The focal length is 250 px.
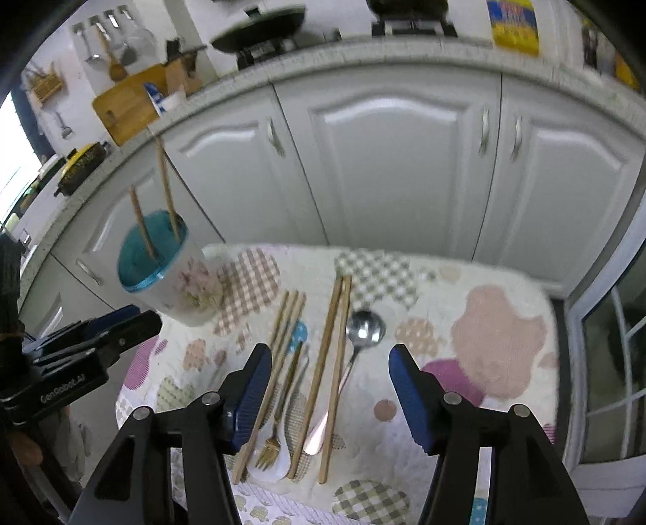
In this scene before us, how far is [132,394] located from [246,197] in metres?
0.612

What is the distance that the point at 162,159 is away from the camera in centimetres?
23.1

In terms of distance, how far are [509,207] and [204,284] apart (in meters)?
0.638

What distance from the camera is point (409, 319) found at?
10.11 inches

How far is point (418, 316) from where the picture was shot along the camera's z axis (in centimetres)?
25.6

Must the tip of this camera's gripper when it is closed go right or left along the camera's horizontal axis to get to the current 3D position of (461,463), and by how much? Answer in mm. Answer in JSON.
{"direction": "right", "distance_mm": 34}

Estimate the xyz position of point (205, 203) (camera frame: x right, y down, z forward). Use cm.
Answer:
(-42.4, -29.4, 77.0)

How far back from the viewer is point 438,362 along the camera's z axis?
223 millimetres

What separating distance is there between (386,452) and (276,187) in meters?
0.645

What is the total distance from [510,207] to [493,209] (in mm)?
47

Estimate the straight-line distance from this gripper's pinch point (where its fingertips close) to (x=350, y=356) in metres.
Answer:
0.130

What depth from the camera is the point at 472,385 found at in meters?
0.198

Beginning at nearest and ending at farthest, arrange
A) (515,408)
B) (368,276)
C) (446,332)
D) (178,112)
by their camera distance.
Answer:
(515,408) < (446,332) < (368,276) < (178,112)

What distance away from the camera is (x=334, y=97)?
0.382 m

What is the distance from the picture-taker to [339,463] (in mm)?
189

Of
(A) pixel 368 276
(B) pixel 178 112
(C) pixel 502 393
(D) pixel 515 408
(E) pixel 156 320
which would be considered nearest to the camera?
(D) pixel 515 408

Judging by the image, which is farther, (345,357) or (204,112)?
(204,112)

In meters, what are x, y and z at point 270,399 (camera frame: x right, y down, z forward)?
(-0.059, 0.120, 0.242)

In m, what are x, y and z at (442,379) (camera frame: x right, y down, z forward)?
(0.114, 0.090, 0.212)

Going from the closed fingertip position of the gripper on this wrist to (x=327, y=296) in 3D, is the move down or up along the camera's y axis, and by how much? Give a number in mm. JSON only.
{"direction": "up", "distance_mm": 25}

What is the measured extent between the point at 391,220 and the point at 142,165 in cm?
75.1

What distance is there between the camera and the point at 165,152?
0.586 m

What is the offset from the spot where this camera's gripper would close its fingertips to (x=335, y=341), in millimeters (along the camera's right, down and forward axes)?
(10, 23, 136)

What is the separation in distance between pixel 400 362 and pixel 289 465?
0.585 ft

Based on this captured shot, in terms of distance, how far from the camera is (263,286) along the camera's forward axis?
335 millimetres

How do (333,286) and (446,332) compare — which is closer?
(446,332)
